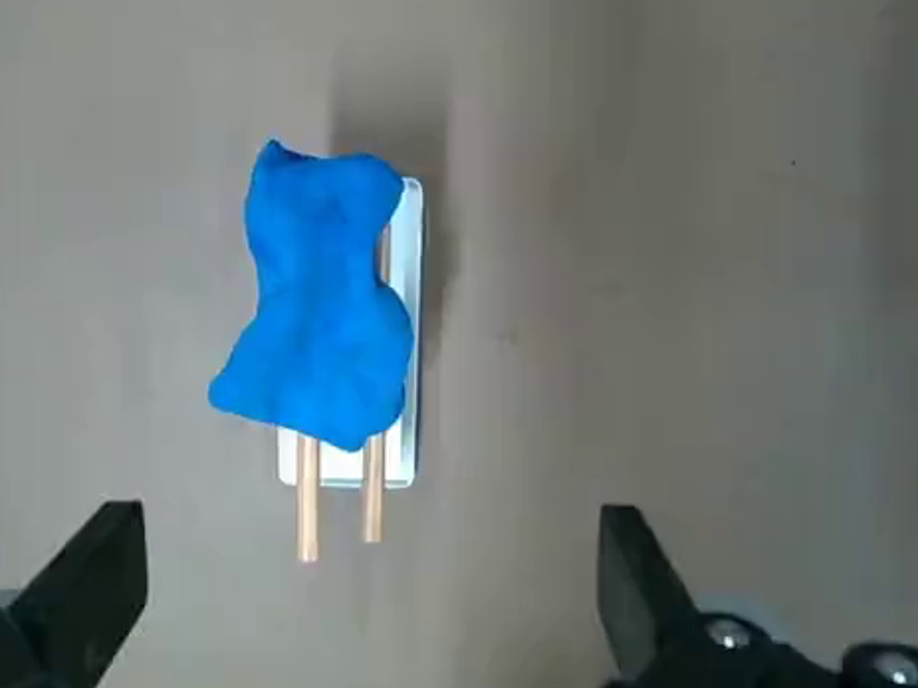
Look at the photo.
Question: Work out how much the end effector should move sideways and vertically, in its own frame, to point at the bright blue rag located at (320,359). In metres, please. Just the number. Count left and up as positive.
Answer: (0.050, -0.034)

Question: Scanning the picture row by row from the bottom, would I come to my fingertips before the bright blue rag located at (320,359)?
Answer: yes

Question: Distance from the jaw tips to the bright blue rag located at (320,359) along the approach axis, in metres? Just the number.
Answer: 0.263

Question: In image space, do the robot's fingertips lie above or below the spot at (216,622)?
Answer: above

